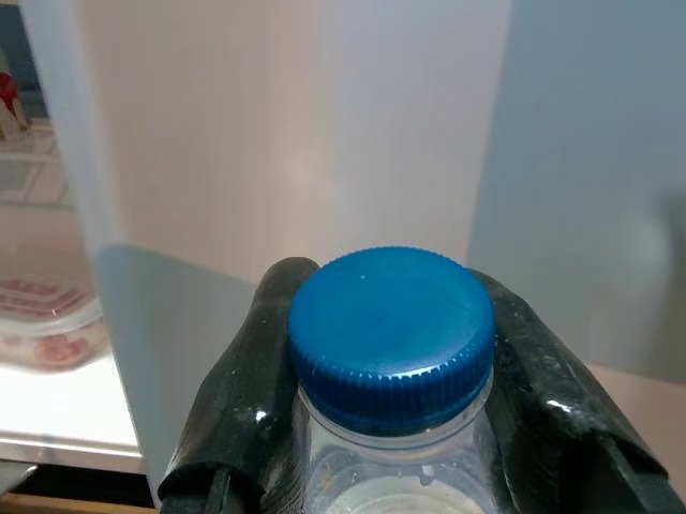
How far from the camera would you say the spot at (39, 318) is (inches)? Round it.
It's about 15 in away.
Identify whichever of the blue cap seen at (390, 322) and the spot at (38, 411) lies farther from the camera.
I'd go with the spot at (38, 411).
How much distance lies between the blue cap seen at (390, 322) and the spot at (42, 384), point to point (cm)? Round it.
It comes to 42 cm.
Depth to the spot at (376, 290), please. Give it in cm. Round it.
Estimated at 7 cm.
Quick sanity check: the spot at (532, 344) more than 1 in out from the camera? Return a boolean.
true
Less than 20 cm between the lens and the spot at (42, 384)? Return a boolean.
false
